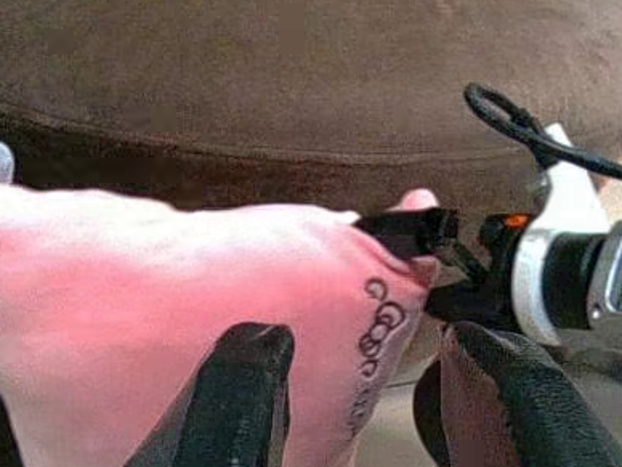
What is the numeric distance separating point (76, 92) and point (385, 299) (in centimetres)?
21.4

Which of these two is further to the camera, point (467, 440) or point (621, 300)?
point (621, 300)

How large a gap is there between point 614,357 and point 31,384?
290 millimetres

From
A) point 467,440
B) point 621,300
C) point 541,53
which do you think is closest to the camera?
point 467,440

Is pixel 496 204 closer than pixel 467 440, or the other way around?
pixel 467 440

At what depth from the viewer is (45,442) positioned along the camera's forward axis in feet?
1.17

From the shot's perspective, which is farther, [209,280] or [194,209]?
[194,209]

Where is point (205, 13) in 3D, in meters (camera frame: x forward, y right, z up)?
(0.416, -0.066, 0.137)

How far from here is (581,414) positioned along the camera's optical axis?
0.07 metres

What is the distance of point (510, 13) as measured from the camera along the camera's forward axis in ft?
1.68

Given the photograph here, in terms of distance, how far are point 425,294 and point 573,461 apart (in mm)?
297

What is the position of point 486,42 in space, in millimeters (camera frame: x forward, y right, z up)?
(478, 126, 137)

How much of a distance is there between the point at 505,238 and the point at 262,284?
123mm

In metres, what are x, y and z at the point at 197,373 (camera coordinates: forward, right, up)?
(0.078, -0.014, -0.017)

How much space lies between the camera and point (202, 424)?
68 mm

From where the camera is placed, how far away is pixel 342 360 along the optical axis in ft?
1.17

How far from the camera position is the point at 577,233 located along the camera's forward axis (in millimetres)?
303

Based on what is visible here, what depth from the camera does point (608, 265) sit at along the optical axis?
0.898 ft

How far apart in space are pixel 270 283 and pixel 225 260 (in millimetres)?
26

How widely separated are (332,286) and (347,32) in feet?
0.62

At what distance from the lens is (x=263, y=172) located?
41.0 centimetres

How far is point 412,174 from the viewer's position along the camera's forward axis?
43.4 centimetres

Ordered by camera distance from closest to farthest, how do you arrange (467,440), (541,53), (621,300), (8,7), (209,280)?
(467,440) → (621,300) → (209,280) → (8,7) → (541,53)
